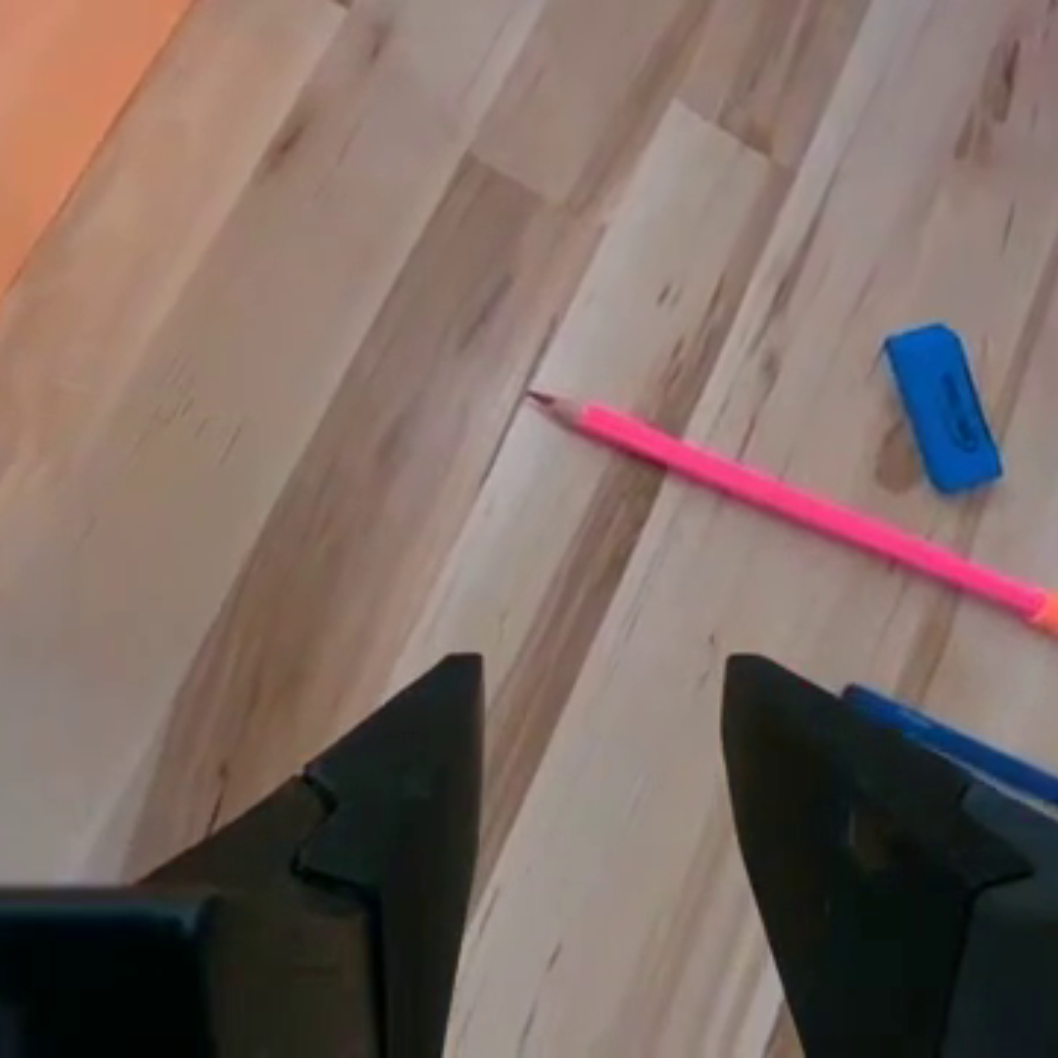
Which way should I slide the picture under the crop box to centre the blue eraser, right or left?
left

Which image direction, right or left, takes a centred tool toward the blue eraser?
right

